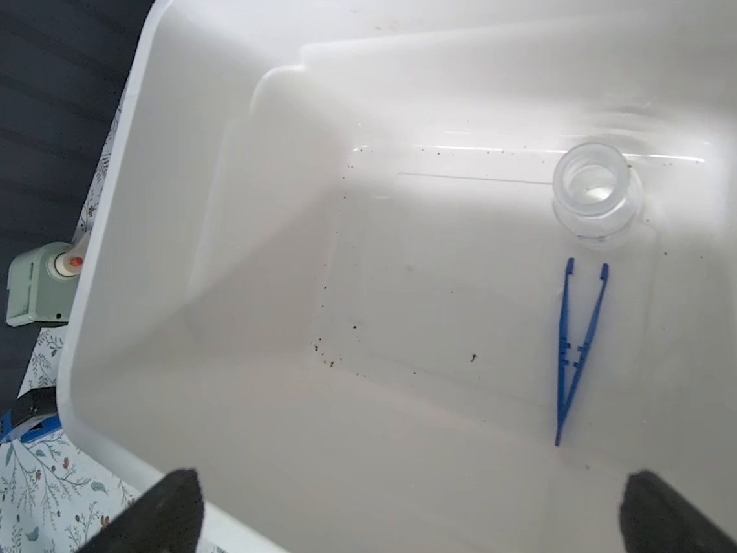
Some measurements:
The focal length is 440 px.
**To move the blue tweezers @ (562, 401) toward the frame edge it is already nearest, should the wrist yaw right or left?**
left

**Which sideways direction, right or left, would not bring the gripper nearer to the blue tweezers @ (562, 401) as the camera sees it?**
left

